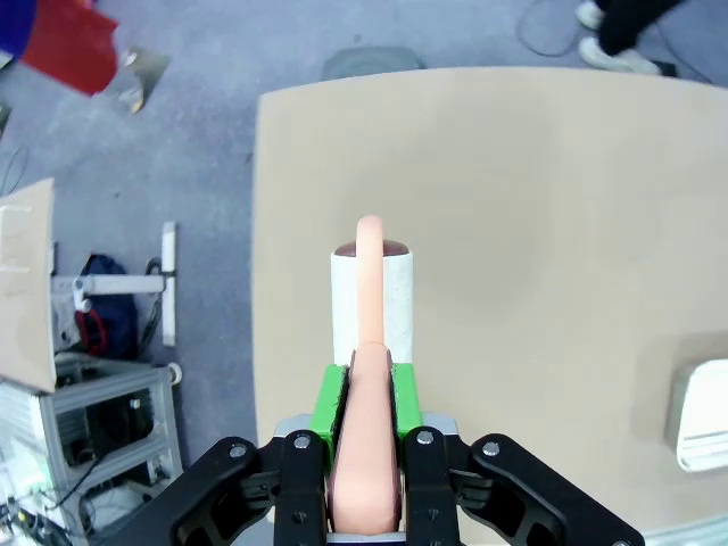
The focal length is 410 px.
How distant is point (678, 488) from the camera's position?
1.222 ft

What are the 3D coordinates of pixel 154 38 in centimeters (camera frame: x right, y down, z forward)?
(-108.3, -125.2, 169.7)

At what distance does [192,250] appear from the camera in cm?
156.5

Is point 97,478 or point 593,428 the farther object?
point 97,478

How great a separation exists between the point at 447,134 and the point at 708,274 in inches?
14.41

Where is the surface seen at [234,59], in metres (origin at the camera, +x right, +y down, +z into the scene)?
(-0.549, -0.942, 1.546)

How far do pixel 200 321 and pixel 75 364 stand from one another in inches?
25.02

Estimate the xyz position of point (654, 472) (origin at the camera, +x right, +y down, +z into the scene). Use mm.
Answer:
(365, 242, 384)

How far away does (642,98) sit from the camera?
0.39m

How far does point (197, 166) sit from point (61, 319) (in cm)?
112.6

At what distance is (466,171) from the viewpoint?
17.73 inches

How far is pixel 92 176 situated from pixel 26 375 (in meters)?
1.23

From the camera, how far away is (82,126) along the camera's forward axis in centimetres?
182.8

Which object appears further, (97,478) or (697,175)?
(97,478)

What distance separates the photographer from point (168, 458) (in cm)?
143.1

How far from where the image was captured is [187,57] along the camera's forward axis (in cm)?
162.7

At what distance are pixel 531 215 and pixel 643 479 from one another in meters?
0.36

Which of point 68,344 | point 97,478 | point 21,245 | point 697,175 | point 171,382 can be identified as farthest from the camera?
point 68,344

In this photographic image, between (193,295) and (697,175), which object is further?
(193,295)

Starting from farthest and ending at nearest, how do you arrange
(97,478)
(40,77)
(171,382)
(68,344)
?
(40,77)
(68,344)
(171,382)
(97,478)

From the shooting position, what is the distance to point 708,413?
0.37 m

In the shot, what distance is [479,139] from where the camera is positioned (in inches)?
17.59

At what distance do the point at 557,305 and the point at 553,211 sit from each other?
0.346 feet
